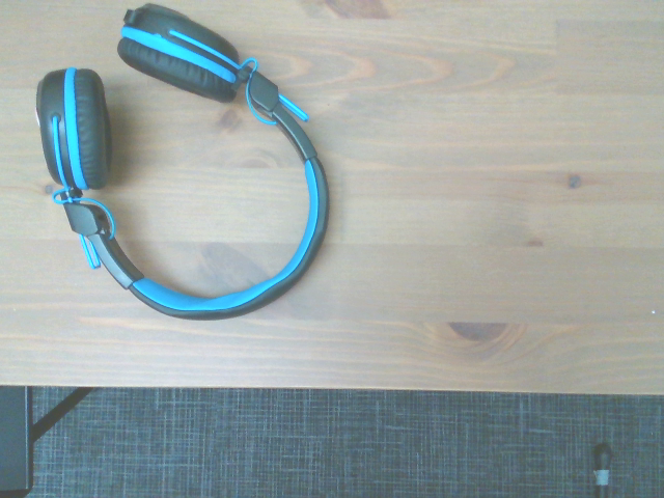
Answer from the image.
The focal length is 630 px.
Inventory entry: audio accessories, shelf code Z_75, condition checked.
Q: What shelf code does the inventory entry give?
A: The shelf code is Z_75.
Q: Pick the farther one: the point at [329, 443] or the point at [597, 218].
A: The point at [329, 443].
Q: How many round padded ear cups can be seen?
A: There are two ear cups.
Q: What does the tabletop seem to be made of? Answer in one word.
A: Wood
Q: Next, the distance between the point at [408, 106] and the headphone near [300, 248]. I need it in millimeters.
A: 110mm.
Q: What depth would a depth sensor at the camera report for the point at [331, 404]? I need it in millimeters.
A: 1100mm.
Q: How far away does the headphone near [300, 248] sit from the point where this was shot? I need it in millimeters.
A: 353mm.
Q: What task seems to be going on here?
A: The robot or gripper may be about to pick up the item on the table, though no action is clearly under way.
